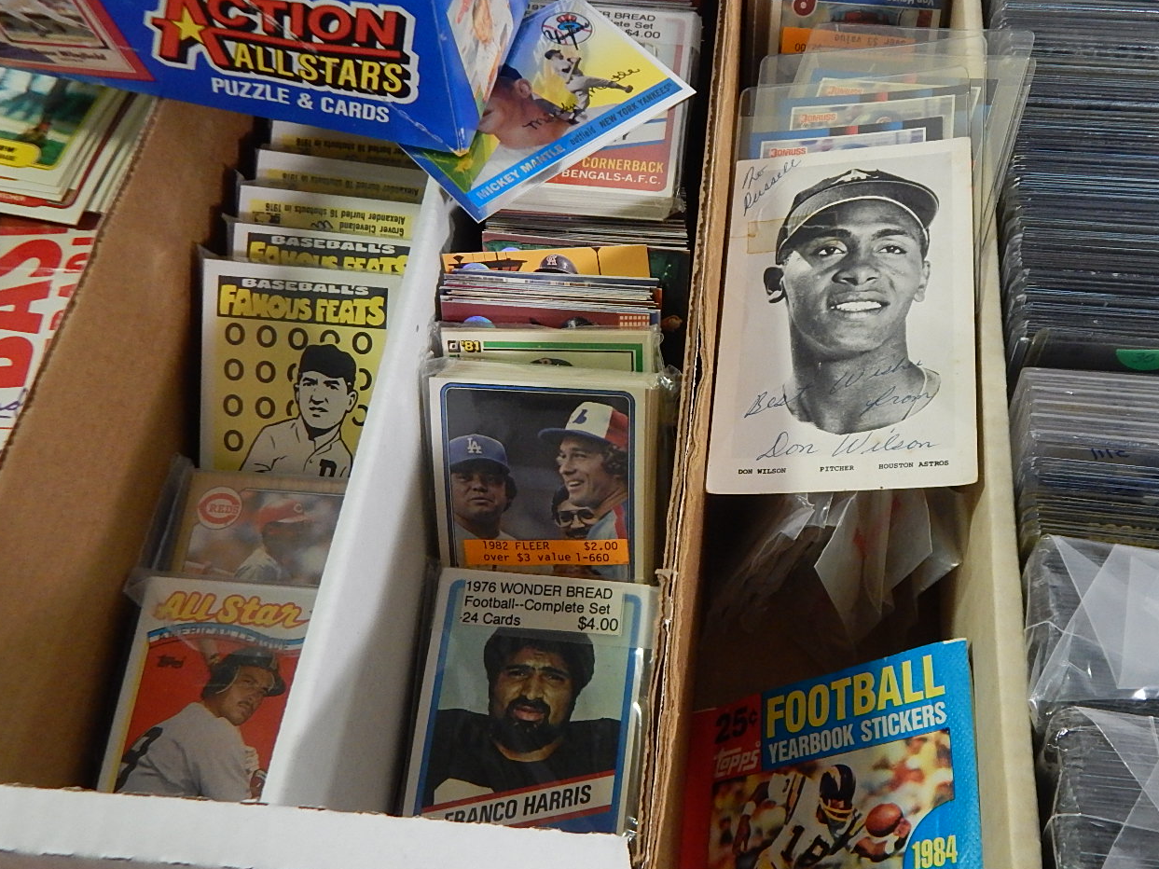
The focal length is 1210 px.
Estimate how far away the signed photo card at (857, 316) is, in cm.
37.2
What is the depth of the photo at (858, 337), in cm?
37.2
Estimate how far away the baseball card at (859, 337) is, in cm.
37.2
